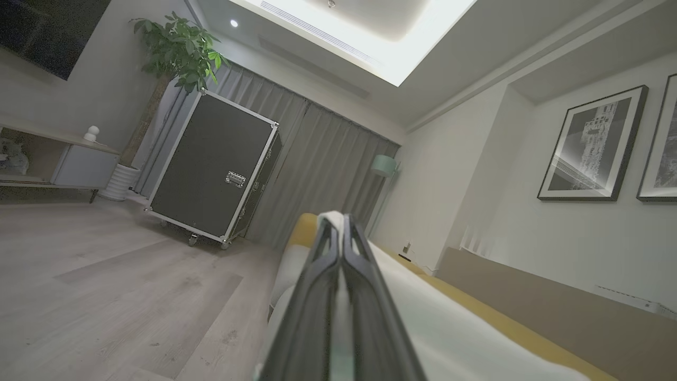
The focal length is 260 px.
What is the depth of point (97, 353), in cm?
84.6
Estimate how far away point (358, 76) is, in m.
2.961
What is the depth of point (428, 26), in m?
2.014
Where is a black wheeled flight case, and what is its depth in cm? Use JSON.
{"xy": [215, 169], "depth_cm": 220.3}
